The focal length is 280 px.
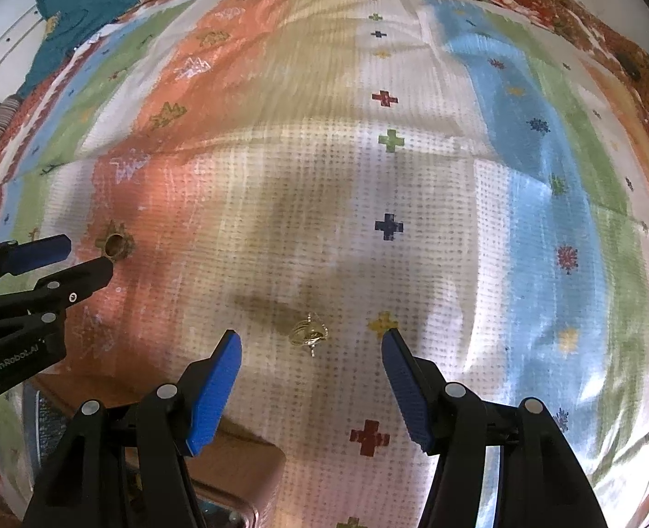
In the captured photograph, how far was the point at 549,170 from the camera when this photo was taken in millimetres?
161

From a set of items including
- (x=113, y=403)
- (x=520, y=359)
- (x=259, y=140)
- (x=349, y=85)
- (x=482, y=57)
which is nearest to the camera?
(x=113, y=403)

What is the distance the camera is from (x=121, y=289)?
154 mm

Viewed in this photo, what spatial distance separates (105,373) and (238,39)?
338mm

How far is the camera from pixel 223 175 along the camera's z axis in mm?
169

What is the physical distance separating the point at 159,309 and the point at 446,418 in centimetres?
16.1

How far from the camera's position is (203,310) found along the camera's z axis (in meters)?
0.150

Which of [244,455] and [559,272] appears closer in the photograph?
[244,455]

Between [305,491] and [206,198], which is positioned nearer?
[305,491]

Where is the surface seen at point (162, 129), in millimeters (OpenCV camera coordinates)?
(-137, -115, 192)

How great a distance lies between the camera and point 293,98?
0.611ft

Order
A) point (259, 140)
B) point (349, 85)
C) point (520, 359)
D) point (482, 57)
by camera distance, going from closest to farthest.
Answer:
1. point (520, 359)
2. point (259, 140)
3. point (349, 85)
4. point (482, 57)

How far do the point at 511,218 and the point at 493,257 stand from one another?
33 mm

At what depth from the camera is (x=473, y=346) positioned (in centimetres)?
13.5

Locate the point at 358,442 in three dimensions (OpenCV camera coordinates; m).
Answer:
(0.018, 0.089, 0.121)

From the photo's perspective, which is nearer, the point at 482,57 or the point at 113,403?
the point at 113,403

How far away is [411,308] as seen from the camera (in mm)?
142

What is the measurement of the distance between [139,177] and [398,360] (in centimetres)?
20.4

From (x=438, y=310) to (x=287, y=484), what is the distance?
125mm

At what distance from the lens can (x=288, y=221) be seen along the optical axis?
16.1 cm

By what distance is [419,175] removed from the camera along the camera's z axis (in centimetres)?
15.9

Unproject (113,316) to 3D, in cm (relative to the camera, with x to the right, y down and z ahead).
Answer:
(-14.1, 3.5, 14.9)

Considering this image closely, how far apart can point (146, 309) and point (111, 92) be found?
28.2 cm
